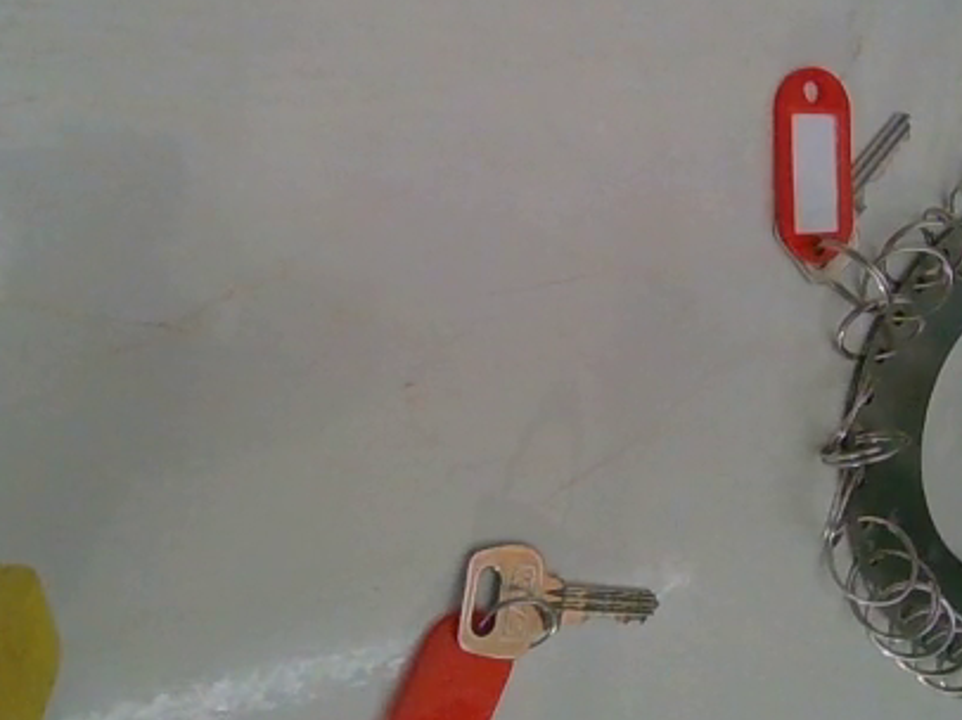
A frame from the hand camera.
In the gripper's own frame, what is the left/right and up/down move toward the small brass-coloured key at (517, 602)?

Right: 0.1 inches / down: 3.4 inches.

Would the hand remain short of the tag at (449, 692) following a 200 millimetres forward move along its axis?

no

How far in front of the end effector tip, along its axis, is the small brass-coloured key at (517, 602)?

Approximately 3.4 inches.

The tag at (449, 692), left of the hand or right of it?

left

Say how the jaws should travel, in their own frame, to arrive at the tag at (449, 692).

Left: 0.5 inches / down: 3.9 inches / forward: 2.8 inches.

